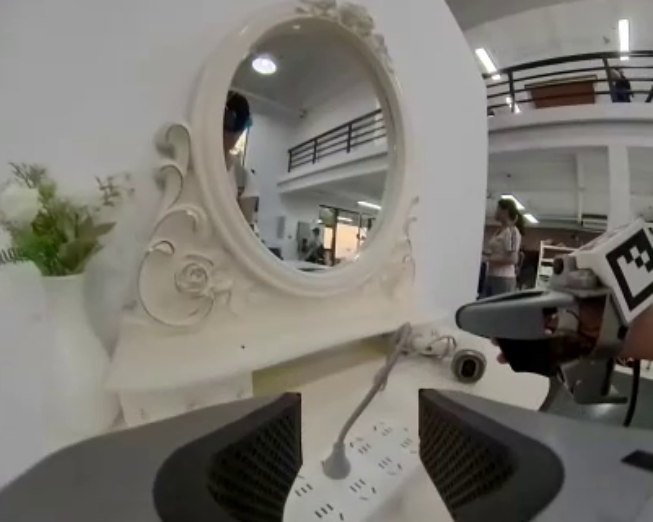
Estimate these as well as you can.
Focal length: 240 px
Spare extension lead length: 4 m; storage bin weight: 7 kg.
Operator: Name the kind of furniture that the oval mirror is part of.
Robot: A white dressing table
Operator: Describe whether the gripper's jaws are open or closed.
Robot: The gripper's jaws are open.
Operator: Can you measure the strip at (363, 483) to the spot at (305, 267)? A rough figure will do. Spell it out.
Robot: forty centimetres
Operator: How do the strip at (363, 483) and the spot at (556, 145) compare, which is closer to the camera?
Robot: the strip at (363, 483)
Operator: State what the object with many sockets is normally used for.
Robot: It is used to supply electricity to several plugged-in devices.
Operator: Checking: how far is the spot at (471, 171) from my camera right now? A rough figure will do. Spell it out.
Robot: ninety-six centimetres
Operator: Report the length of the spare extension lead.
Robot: 4 m
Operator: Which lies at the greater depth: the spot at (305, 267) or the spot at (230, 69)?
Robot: the spot at (305, 267)
